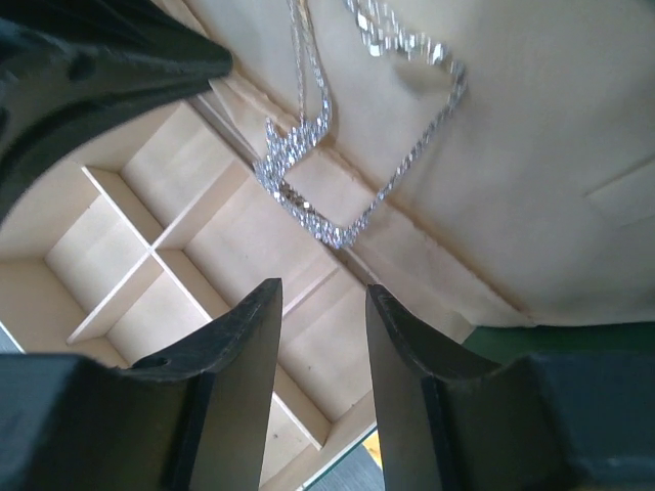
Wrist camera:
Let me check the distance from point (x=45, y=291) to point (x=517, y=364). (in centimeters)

Roughly 30.0 cm.

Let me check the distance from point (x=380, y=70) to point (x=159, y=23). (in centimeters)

Roughly 9.7 cm.

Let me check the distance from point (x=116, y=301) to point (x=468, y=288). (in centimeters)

Roughly 21.9 cm.

